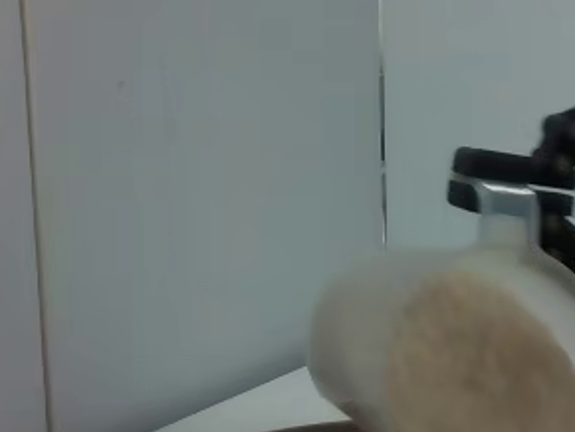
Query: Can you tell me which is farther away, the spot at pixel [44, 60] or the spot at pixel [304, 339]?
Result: the spot at pixel [304, 339]
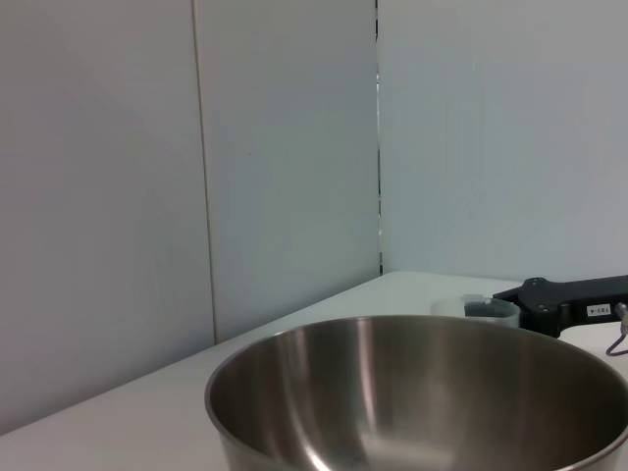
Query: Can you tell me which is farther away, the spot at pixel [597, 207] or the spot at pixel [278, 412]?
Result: the spot at pixel [597, 207]
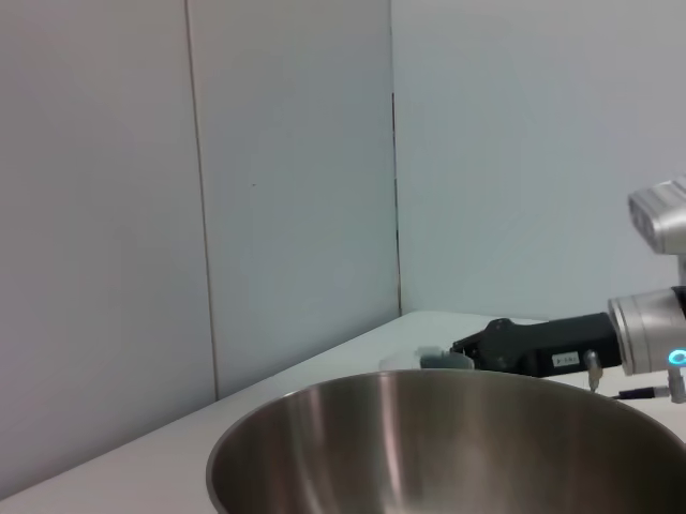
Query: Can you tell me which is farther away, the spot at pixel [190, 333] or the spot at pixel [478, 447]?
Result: the spot at pixel [190, 333]
